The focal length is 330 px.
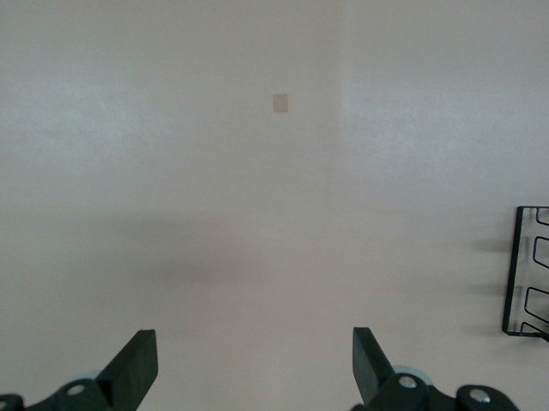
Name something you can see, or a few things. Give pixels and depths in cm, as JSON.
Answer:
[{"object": "holder", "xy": [519, 273], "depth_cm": 56.5}]

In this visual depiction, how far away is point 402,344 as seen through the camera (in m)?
0.587

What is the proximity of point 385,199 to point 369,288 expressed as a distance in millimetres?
157

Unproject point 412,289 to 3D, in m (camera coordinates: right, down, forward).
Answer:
(0.234, 0.140, 0.574)

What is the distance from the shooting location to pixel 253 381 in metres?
0.604

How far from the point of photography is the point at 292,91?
0.538 meters

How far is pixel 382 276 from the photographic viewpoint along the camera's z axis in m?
0.573

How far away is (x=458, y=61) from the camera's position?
0.525 m

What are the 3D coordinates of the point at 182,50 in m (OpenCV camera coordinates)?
(-0.153, -0.258, 0.534)

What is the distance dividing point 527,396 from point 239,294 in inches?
21.54

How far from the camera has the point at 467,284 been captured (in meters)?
0.571

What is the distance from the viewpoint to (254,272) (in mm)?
578

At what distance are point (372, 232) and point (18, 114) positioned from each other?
62.9 centimetres

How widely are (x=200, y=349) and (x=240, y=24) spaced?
0.560m

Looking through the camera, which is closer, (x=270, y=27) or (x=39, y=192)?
(x=270, y=27)

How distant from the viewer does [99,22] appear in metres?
0.531
